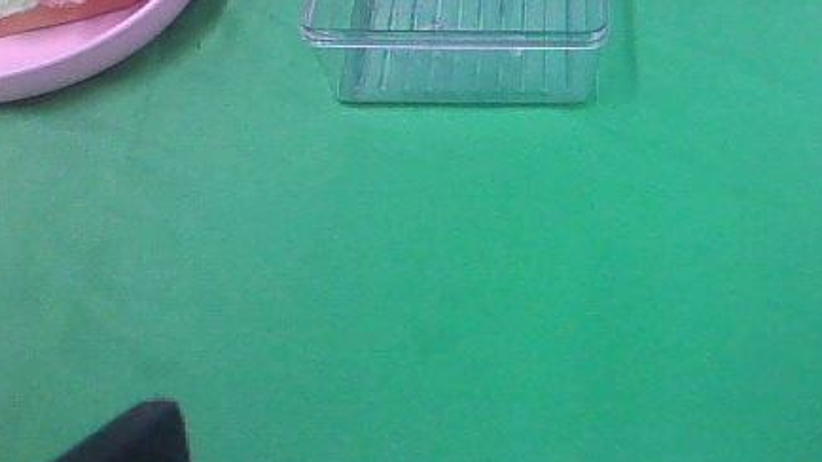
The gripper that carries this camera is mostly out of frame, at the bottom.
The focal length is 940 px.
Is the plate at pixel 25,65 less than 70 cm away from the gripper tips or not?
(A) No
(B) Yes
B
